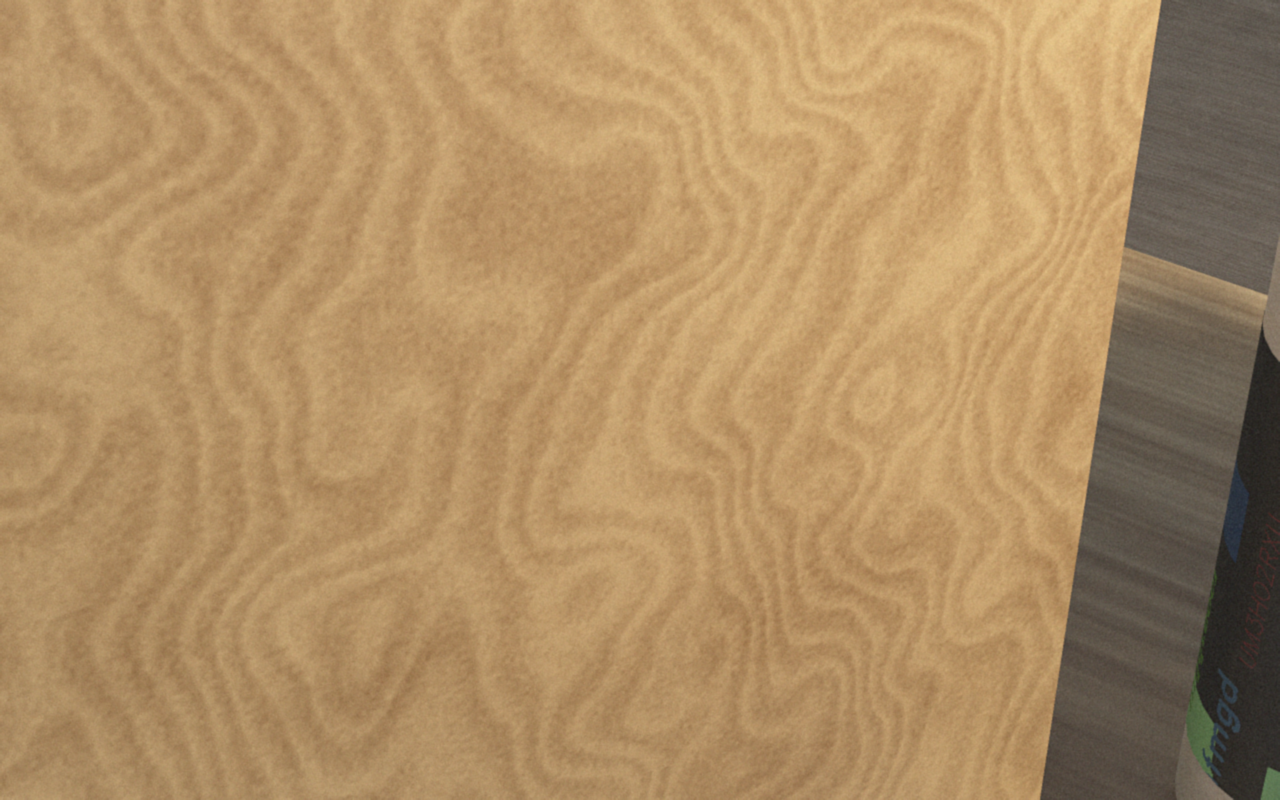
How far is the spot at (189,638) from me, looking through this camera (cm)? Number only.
28.9
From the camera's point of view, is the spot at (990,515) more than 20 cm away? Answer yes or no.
Yes
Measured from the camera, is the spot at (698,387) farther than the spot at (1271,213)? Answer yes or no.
No
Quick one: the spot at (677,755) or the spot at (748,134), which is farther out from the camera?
spot at (677,755)
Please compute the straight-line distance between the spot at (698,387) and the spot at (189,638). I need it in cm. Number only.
7.7
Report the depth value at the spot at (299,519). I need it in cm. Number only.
29.1
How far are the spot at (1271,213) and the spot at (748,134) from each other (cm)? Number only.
219.9
